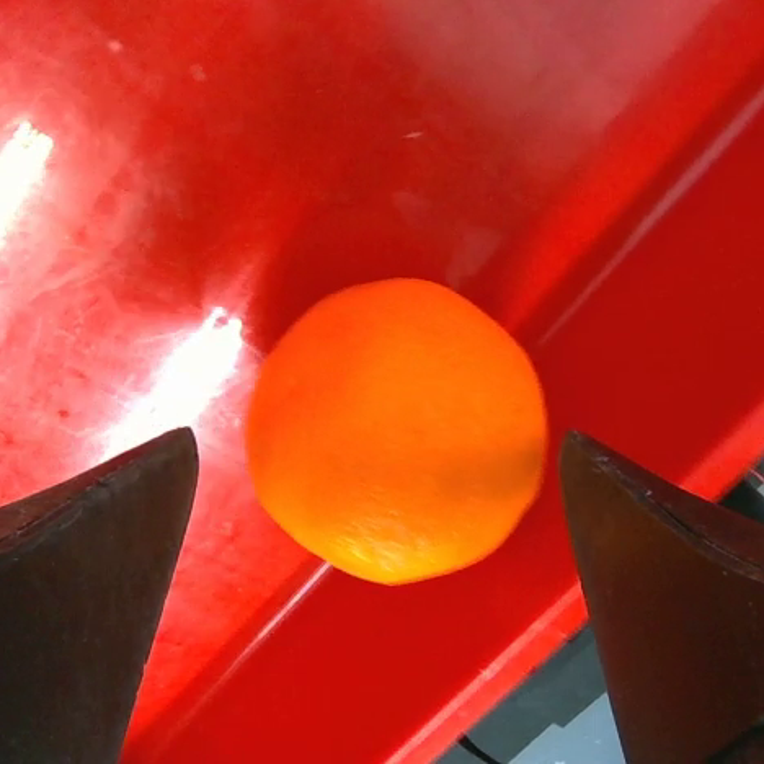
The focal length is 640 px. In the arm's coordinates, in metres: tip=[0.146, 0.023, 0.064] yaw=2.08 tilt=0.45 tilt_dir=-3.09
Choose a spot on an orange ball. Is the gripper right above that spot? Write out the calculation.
Orange ball: at (397, 425)
Going straight down, the gripper lands at: (374, 448)
Error right in the picture ~ 0.004 m
Error up in the picture ~ 0.011 m
Picture right, in the arm's axes = (cos(yaw), sin(yaw)) = (cos(2.08), sin(2.08)) = (-0.487, 0.873)
Picture up, in the arm's axes = (-sin(yaw), cos(yaw)) = (-0.873, -0.487)
Move = error right * picture right + error up * picture up = 0.004 * (-0.487, 0.873) + 0.011 * (-0.873, -0.487) = (-0.012, -0.002) m
Target = tip + move = (0.146, 0.023) + (-0.012, -0.002) = (0.134, 0.021) m
Length of the move = sqrt((-0.012)**2 + (-0.002)**2) = 0.012 m
Lined up (within 0.02 m)? 0.012 < 0.02, so yes
